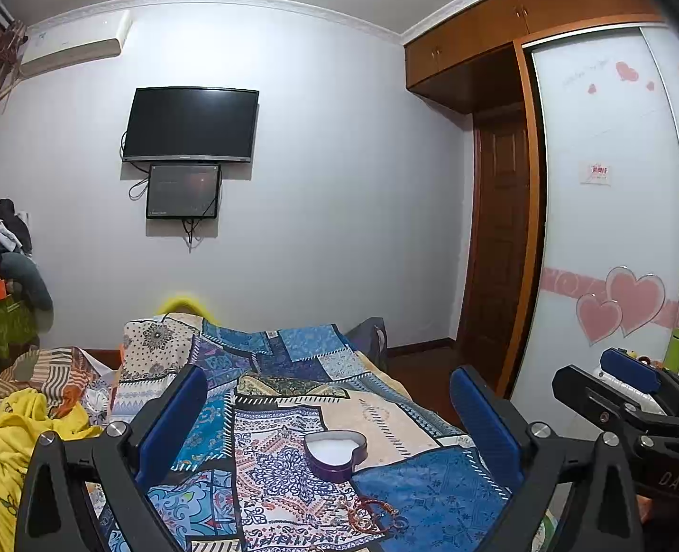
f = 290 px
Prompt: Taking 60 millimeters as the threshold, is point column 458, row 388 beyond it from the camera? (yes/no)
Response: Yes.

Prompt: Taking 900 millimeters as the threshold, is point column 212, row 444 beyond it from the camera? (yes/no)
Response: No.

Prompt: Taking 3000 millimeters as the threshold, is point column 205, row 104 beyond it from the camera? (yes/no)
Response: No.

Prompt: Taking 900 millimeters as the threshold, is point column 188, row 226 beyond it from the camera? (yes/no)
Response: Yes.

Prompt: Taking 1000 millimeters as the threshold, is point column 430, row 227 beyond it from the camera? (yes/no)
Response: Yes.

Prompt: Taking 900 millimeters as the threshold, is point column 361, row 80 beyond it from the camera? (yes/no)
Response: Yes.

